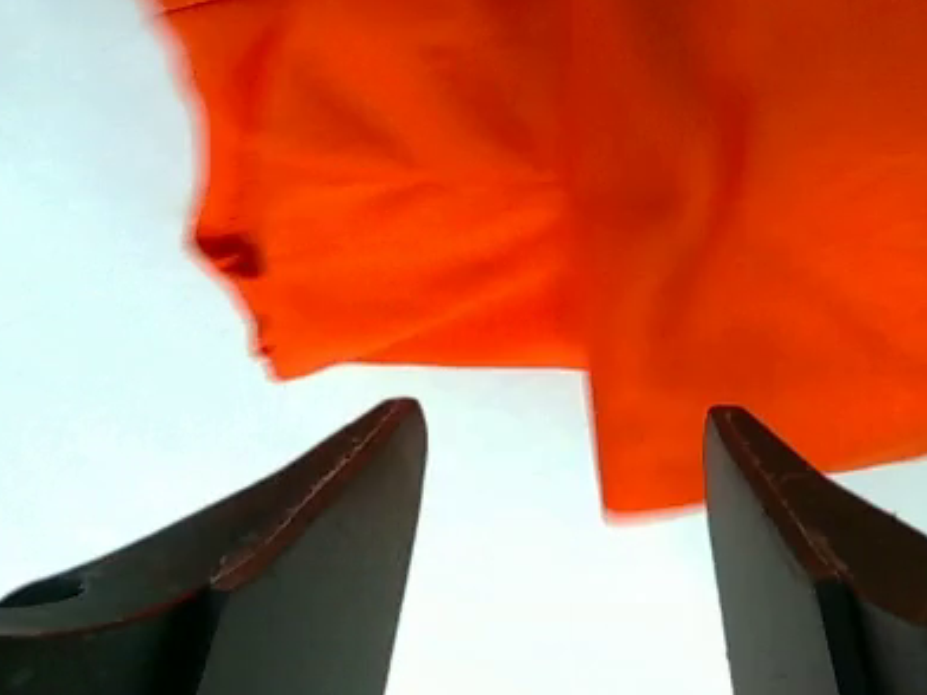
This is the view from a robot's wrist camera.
Looking at the image, does the orange cloth at 774,74 sit to the right of the end effector? Answer: Yes.
What forward advance puts the fingertips level with the orange cloth at 774,74? A rough figure will do. Say it as you would aloud. Answer: Ninety-six millimetres.
